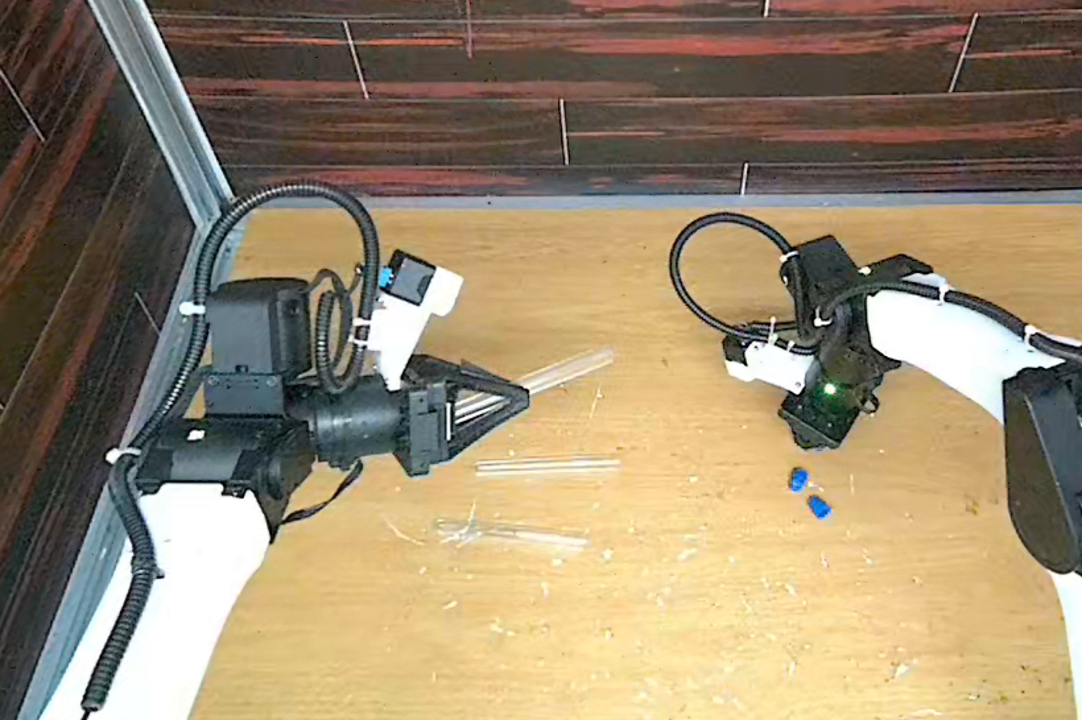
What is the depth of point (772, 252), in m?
0.880
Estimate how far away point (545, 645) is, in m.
0.878
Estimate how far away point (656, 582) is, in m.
0.914
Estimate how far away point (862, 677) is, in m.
0.859
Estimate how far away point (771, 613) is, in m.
0.895
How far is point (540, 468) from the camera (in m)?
0.983
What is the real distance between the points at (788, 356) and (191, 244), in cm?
78.4
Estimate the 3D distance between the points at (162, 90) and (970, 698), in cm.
103.6
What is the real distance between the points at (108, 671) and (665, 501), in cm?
58.8
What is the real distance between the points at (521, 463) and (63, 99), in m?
0.574
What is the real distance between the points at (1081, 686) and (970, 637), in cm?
24.1
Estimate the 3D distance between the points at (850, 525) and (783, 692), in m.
0.176
